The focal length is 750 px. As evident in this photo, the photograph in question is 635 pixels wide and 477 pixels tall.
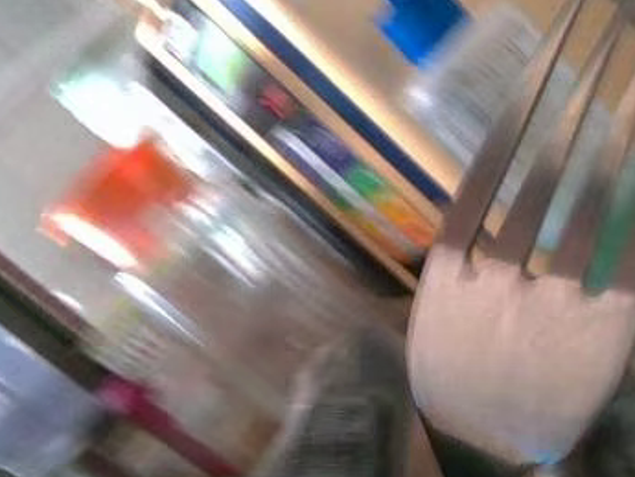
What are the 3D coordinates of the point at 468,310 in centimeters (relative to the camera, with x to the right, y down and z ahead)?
(1.6, 0.8, 7.6)

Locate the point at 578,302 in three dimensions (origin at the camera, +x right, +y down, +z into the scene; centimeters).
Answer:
(2.6, 0.6, 7.1)

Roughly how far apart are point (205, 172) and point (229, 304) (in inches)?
2.74

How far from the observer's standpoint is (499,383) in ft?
0.238

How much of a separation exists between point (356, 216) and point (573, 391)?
365 millimetres

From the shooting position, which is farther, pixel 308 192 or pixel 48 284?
pixel 48 284

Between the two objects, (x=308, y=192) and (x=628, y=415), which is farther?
(x=308, y=192)

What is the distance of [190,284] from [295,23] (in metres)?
0.139

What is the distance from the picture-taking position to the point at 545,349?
71 mm

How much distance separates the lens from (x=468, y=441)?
0.073m

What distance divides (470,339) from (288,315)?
31.4 cm

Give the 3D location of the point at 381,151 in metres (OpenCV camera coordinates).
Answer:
(0.031, -0.041, 0.358)

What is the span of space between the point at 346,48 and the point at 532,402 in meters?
0.276

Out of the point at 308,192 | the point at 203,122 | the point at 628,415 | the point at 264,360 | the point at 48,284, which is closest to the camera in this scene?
the point at 628,415

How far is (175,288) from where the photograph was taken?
38.4cm

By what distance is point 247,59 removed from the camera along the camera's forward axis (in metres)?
0.375

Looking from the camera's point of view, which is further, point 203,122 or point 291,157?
point 203,122

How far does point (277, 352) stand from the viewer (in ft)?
1.285

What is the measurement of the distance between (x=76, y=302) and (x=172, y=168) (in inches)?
22.82

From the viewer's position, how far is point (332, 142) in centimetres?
38.2

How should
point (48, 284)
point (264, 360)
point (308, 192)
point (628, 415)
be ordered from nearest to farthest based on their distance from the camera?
1. point (628, 415)
2. point (264, 360)
3. point (308, 192)
4. point (48, 284)

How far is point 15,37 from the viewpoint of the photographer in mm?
939

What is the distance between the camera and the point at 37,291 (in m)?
0.909
